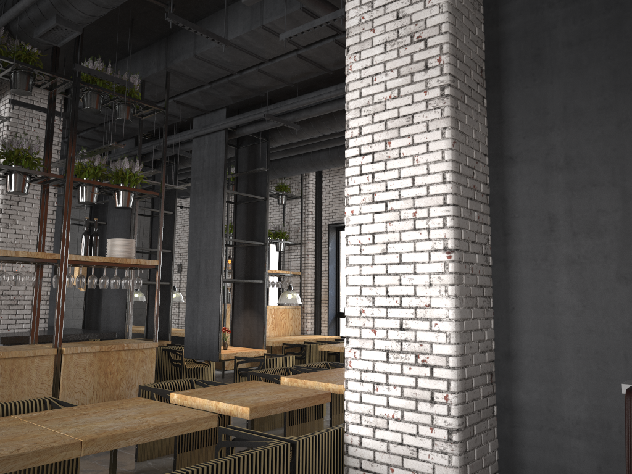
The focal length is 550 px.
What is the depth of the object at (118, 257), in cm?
675.4
